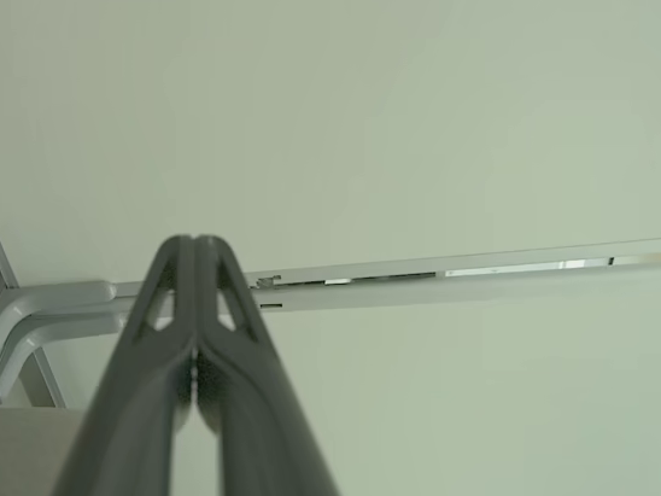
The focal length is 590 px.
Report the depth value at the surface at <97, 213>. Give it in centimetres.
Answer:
80.5 centimetres.
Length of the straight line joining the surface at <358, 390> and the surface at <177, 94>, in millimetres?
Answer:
608 millimetres.
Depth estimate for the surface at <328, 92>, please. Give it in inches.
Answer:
29.3 inches.
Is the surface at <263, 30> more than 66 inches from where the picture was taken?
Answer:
No.
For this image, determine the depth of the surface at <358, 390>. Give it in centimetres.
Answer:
107.1 centimetres.
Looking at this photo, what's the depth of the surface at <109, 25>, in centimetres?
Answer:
65.1 centimetres.
